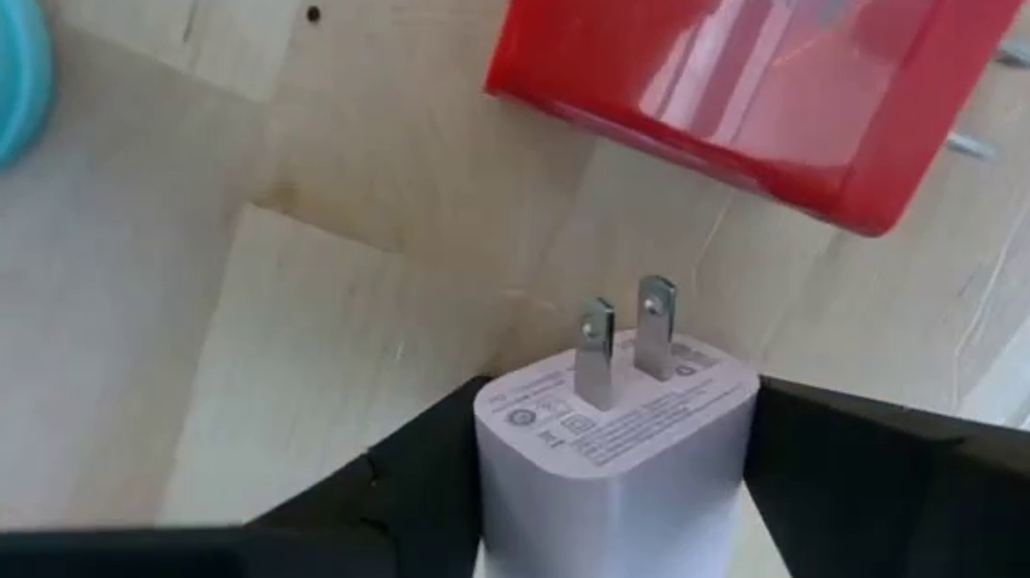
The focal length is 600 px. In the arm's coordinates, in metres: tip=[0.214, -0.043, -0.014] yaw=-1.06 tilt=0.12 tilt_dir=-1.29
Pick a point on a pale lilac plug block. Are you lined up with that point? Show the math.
Pale lilac plug block: pixel (610, 470)
Going straight down, the gripper lands at: (621, 403)
Offset right in the image ≈ -0.008 m
Offset up in the image ≈ 0.010 m, ignoring height (the point only appears below the landing spot because of the viewpoint)
Image right, in the arm's axes = (cos(yaw), sin(yaw)) = (cos(-1.06), sin(-1.06)) = (0.489, -0.872)
Image up, in the arm's axes = (-sin(yaw), cos(yaw)) = (0.872, 0.489)
Move = offset right × image right + offset up × image up = -0.008 × (0.489, -0.872) + 0.010 × (0.872, 0.489) = (0.005, 0.012) m
Goal = tip + move = (0.214, -0.043) + (0.005, 0.012) = (0.219, -0.031) m
Distance to move = √(0.005² + 0.012²) = 0.013 m
Lined up (within 0.02 m)? 0.013 < 0.02, so yes
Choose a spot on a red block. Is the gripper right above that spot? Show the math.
Red block: pixel (768, 85)
Going straight down, the gripper lands at: (621, 403)
Offset right in the image ≈ 0.009 m
Offset up in the image ≈ 0.056 m
Image right, in the arm's axes = (cos(yaw), sin(yaw)) = (cos(-1.06), sin(-1.06)) = (0.489, -0.872)
Image up, in the arm's axes = (-sin(yaw), cos(yaw)) = (0.872, 0.489)
Move = offset right × image right + offset up × image up = 0.009 × (0.489, -0.872) + 0.056 × (0.872, 0.489) = (0.053, 0.020) m
Goal = tip + move = (0.214, -0.043) + (0.053, 0.020) = (0.267, -0.023) m
Distance to move = √(0.053² + 0.020²) = 0.057 m
Lined up (within 0.02 m)? 0.057 ≥ 0.02, so no
